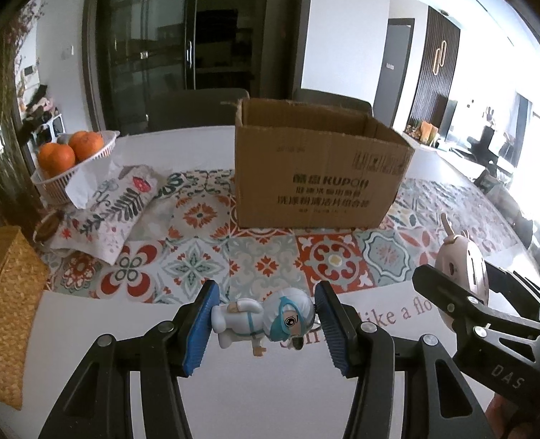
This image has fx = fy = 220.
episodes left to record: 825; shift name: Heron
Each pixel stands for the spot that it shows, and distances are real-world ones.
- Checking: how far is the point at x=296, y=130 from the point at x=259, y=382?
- approximately 0.253 metres
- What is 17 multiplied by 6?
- 17 multiplied by 6 is 102.
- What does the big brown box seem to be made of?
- Cardboard
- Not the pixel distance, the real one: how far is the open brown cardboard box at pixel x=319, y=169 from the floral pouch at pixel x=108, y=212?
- approximately 0.281 metres
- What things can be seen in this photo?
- There is a brown box, a basket of orange fruit, a patterned cloth or bag, a table runner, some chairs and a black gripper.
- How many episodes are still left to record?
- There are 825 episodes left to record.
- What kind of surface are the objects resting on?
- They are on a white table with a floral patterned runner across it.
